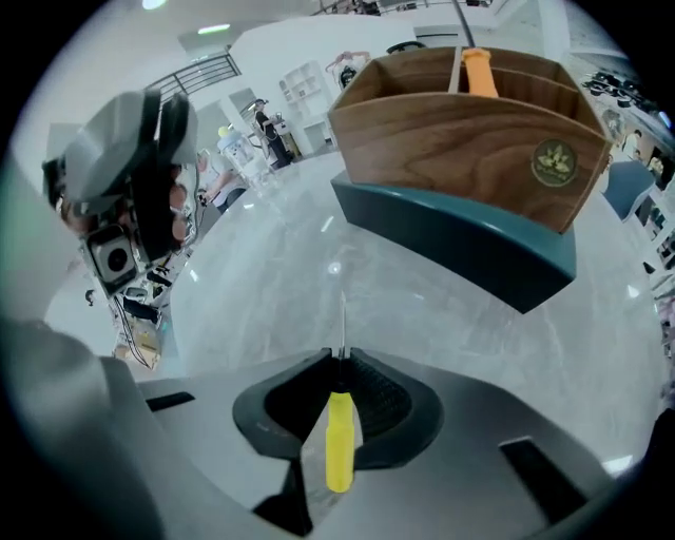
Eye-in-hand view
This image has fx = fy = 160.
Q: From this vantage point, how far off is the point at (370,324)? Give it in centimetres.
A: 14.2 centimetres.
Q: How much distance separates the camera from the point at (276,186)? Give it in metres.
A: 0.458 metres.
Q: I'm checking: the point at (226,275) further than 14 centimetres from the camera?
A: Yes.
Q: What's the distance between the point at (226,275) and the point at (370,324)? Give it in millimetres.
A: 301 millimetres.
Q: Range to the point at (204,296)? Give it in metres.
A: 0.280 metres.
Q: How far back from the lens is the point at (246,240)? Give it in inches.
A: 12.9 inches.
